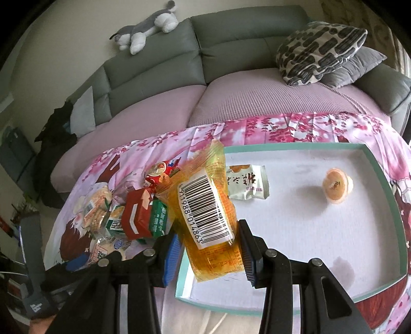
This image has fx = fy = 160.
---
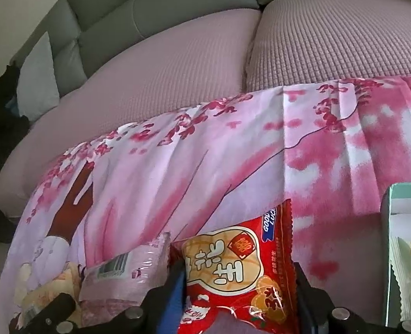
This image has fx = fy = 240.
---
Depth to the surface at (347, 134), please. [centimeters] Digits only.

16

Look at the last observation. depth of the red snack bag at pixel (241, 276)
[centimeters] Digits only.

9

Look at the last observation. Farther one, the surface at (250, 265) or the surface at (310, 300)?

surface at (250, 265)

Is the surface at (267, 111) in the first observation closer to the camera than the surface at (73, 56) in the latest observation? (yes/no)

yes

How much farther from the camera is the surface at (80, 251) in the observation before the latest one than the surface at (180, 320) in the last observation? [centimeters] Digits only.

15

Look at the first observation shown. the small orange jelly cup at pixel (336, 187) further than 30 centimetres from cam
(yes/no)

no

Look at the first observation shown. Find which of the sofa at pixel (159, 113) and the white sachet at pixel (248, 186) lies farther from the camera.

sofa

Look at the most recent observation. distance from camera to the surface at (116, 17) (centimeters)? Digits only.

79

